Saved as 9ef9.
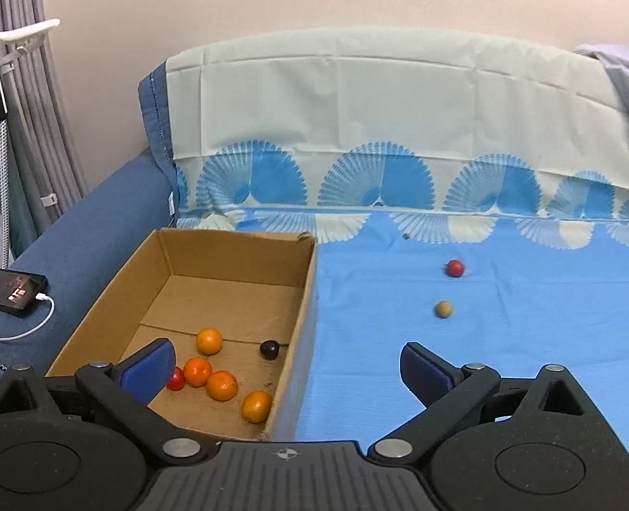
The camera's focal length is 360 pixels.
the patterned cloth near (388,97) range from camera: 735 millimeters.
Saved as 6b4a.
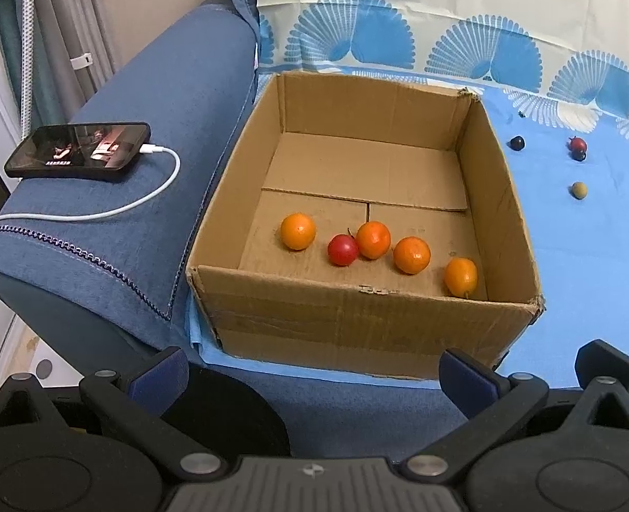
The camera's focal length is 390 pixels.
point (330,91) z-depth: 501 millimeters.
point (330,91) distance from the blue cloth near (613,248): 480 millimeters.
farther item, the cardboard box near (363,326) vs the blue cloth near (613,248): The blue cloth.
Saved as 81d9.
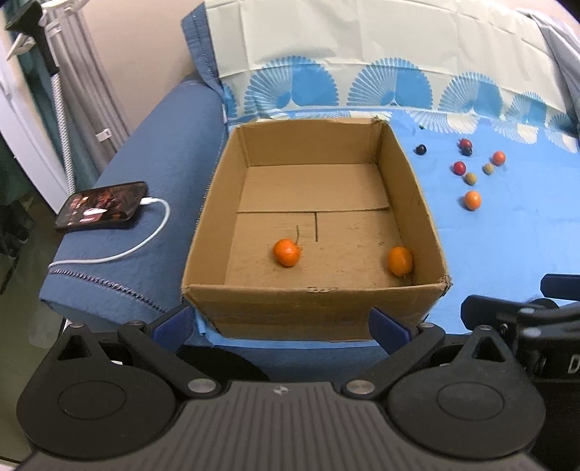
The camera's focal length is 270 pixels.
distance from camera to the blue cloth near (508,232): 393 millimeters.
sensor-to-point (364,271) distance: 370 millimeters.
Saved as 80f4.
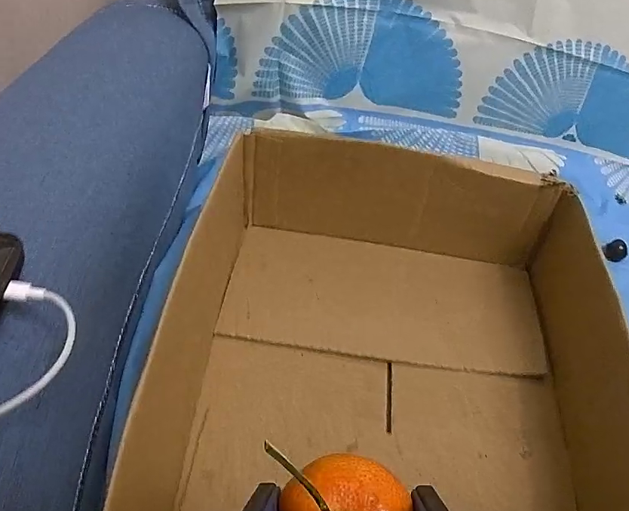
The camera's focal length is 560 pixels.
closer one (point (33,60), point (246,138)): Point (246,138).
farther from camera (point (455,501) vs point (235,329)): Point (235,329).
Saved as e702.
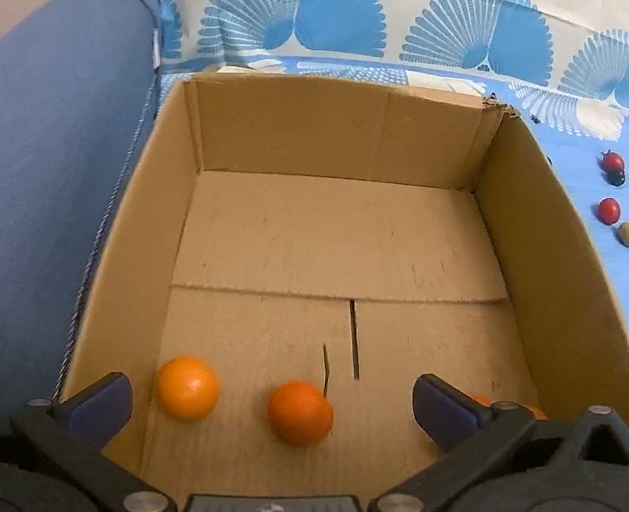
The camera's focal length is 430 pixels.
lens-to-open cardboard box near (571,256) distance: 255 millimeters.
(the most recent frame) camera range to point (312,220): 363 millimeters.
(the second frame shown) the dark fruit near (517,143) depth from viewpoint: 584 millimeters.
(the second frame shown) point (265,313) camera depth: 310 millimeters.
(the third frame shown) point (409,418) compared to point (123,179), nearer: Point (409,418).
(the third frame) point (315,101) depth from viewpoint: 684 millimeters.
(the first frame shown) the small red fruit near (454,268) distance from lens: 640 millimeters.
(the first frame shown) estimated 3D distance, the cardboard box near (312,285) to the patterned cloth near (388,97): 496 millimeters.
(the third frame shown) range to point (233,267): 400 millimeters.
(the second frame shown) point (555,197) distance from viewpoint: 522 millimeters.
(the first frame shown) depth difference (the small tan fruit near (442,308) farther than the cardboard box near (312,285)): 88 millimeters.
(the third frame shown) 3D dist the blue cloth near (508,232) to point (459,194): 135 millimeters.
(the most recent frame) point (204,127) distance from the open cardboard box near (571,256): 305 millimeters.
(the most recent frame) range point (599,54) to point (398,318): 660 millimeters.
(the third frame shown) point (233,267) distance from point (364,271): 191 millimeters.
